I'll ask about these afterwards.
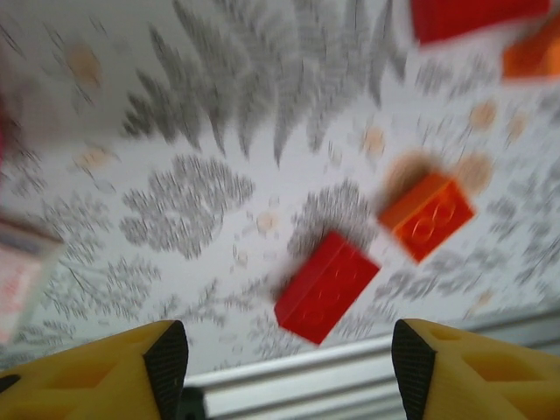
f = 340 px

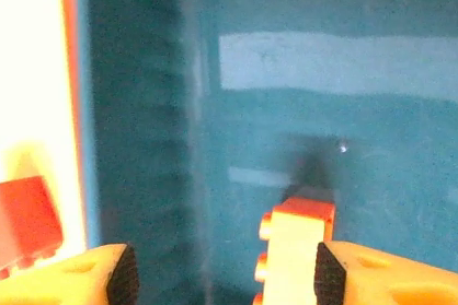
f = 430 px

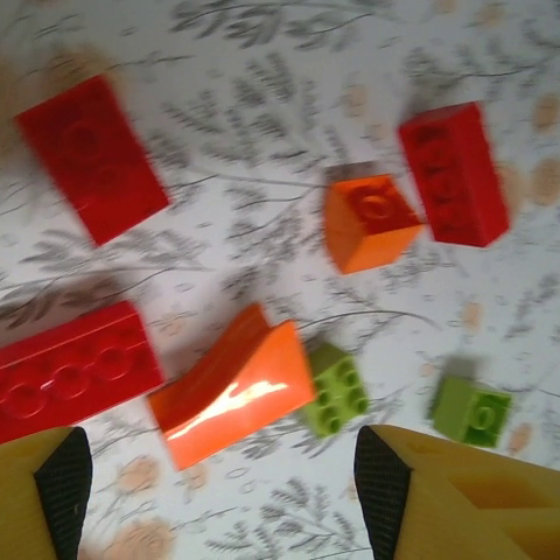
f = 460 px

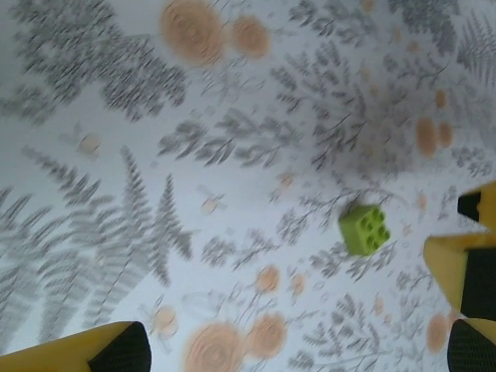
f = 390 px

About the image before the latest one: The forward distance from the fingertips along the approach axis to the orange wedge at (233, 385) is 6.9 centimetres.
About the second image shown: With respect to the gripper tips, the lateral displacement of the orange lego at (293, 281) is 2.5 centimetres right.
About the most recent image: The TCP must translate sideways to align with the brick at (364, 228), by 5.3 centimetres right.
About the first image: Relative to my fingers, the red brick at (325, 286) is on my right.
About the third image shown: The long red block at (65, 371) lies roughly 8.5 centimetres from the fingertips.
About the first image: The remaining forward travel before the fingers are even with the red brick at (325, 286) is 9.0 centimetres.
